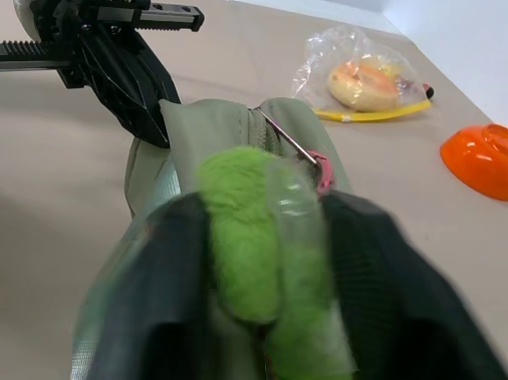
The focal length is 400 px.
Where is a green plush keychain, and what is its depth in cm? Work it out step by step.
Pixel: (267, 221)
Edges: (217, 288), (327, 266)
Size in pixels = sqrt((327 - 217)**2 + (288 - 266)**2) = 112 px
Real size ~ 2.4 cm
Depth = focal length * real size / size in pixels = 400 * 2.4 / 112 = 8.6 cm
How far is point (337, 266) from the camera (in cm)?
8.1
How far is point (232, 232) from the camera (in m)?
0.083
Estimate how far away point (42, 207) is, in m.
0.280
